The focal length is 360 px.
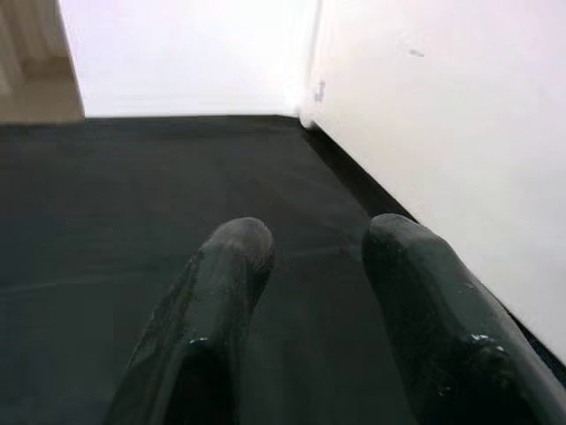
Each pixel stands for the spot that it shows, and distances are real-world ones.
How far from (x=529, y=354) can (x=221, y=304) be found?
5.0 centimetres

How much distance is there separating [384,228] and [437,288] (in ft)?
0.09

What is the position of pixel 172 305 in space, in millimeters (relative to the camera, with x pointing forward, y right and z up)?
(63, -20, -17)

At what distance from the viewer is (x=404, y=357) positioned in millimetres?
73

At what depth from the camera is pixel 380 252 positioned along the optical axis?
0.287 ft

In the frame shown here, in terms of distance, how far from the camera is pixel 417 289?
0.222 ft

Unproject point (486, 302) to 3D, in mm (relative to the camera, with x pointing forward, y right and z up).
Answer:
(62, 35, -16)

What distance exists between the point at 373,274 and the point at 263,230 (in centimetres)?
3.0

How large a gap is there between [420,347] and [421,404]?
0.01m

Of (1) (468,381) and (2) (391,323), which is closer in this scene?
(1) (468,381)

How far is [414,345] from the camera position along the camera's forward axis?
0.07 metres

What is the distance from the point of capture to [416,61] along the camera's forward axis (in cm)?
33.9

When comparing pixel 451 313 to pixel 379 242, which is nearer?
pixel 451 313

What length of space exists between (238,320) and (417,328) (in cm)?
3.3

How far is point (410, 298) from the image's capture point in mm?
70

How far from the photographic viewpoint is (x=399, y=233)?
0.08 meters

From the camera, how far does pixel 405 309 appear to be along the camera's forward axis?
0.238ft

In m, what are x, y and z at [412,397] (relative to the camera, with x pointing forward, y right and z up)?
(0.070, 0.025, -0.036)

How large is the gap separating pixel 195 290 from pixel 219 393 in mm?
18

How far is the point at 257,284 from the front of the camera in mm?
79
